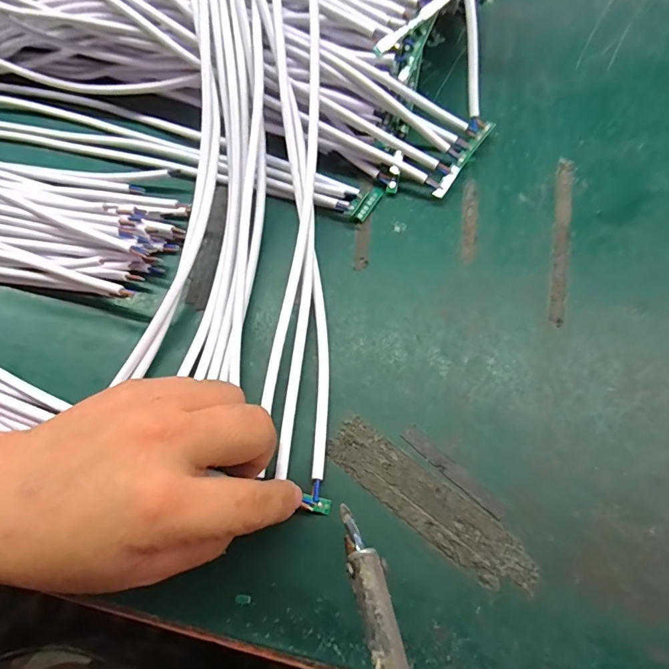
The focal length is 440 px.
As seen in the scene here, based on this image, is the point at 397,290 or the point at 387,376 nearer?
the point at 387,376

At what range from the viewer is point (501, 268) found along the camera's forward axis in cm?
28.6

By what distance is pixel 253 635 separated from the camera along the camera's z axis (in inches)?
8.30

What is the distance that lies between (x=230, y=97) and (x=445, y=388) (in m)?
0.23

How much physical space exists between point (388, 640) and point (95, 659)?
22.5 cm

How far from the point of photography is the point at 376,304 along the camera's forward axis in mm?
280

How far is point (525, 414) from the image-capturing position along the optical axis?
0.25 m

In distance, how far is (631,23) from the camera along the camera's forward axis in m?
0.38

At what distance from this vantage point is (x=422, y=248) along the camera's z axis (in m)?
0.30

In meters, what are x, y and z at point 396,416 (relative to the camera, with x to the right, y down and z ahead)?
(0.035, 0.047, 0.249)

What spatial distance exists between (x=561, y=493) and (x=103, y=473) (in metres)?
0.22

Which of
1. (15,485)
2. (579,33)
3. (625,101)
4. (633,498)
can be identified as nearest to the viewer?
(15,485)

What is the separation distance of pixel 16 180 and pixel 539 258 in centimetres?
37.7

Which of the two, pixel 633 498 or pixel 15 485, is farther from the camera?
pixel 633 498

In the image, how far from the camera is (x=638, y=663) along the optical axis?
0.652ft

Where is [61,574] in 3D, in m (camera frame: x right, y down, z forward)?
(-0.099, 0.087, 0.160)

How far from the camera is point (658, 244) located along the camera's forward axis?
0.29 metres

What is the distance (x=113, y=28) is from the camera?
12.77 inches

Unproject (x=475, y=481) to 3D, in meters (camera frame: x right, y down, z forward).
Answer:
(0.075, 0.078, 0.233)

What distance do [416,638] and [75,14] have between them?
467 mm

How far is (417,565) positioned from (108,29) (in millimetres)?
415

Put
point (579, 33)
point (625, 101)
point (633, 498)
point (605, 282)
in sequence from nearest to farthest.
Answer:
point (633, 498)
point (605, 282)
point (625, 101)
point (579, 33)
